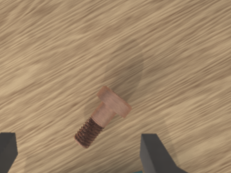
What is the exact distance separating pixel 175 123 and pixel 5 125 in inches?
7.72

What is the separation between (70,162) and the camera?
9.03 inches

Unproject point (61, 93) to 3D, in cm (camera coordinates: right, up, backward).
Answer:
(-6.4, -0.8, -23.1)

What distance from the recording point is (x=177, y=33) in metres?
0.23

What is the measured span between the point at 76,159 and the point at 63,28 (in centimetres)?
15.3

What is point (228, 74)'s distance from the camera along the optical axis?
22.7 centimetres

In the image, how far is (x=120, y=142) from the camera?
228mm

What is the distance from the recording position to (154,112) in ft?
0.75

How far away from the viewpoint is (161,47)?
0.750 feet

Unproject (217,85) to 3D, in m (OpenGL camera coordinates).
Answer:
(0.107, 0.002, -0.227)

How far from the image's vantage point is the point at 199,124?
0.744ft

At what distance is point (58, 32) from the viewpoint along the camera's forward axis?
0.760ft

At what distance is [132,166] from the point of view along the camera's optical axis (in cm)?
22.8

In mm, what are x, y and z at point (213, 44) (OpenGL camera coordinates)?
(104, 45, -227)
